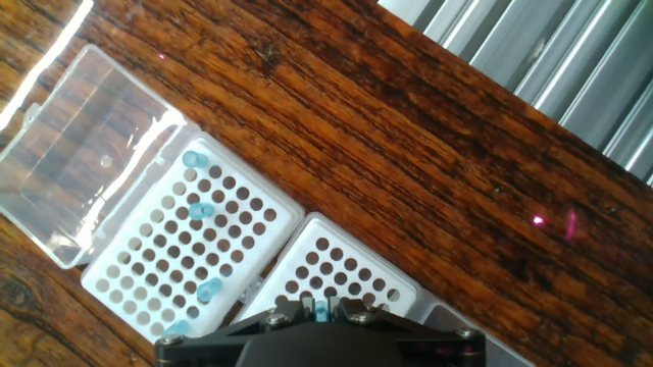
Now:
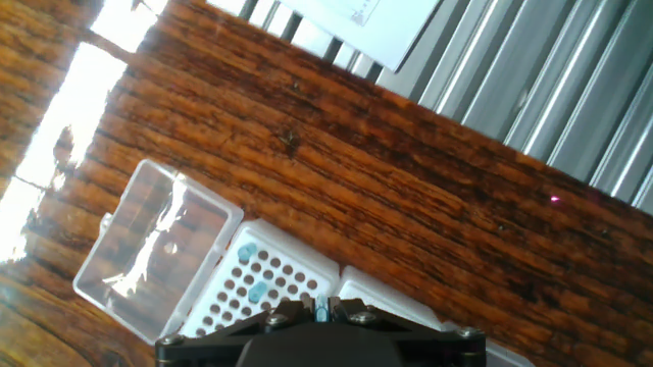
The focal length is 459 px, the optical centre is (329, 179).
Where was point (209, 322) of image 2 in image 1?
[137, 246]
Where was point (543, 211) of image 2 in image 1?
[547, 177]
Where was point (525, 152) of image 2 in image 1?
[536, 107]
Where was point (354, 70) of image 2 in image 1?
out of view
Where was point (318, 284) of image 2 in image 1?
[278, 216]
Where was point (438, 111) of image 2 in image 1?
[444, 46]
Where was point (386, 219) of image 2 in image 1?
[367, 163]
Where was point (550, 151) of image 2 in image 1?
[563, 110]
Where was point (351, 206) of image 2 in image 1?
[329, 143]
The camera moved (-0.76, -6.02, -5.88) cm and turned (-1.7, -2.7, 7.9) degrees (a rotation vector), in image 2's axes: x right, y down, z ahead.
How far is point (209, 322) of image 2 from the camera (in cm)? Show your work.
In image 1: (137, 246)
Lens distortion: small
With the camera's turn undone = (137, 246) rotated by (1.7, 2.7, -7.9) degrees = (172, 255)
Disparity in y = 255 − 322 = -67 px
Pixels from centre = 255 − 179 = 76 px
Depth = (focal length × move down − pixels from centre × move ahead) / disparity = (459 × (-6.02) − 76 × (-5.88)) / (-67) = (-2763.18 − (-446.88)) / (-67) = -2316.3 / (-67) = 34.6 cm
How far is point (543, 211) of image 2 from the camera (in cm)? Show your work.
In image 1: (547, 177)
Lens distortion: small
With the camera's turn undone = (547, 177) rotated by (1.7, 2.7, -7.9) degrees = (571, 131)
Disparity in y = 131 − 211 = -80 px
Pixels from centre = 131 − 179 = -48 px
Depth = (focal length × move down − pixels from centre × move ahead) / disparity = (459 × (-6.02) − (-48) × (-5.88)) / (-80) = (-2763.18 − 282.24) / (-80) = -3045.42 / (-80) = 38.1 cm
